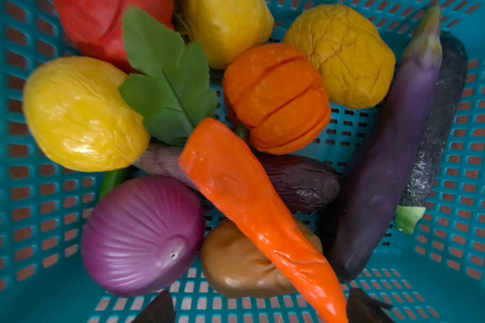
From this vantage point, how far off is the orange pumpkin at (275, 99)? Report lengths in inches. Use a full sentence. The estimated depth of the orange pumpkin at (275, 99) from the camera is 5.1 in.
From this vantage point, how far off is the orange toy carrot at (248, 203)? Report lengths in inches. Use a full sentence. The estimated depth of the orange toy carrot at (248, 203) from the camera is 4.4 in.
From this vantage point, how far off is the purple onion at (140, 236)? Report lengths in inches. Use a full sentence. The estimated depth of the purple onion at (140, 236) from the camera is 5.0 in.
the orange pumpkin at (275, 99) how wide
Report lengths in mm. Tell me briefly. In reality, the orange pumpkin at (275, 99) is 56 mm wide.
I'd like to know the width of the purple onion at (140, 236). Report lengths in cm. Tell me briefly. The purple onion at (140, 236) is approximately 6.6 cm in width.
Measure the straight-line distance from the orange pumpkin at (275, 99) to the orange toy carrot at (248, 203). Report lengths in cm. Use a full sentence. The segment joining the orange pumpkin at (275, 99) and the orange toy carrot at (248, 203) has a length of 6.1 cm.
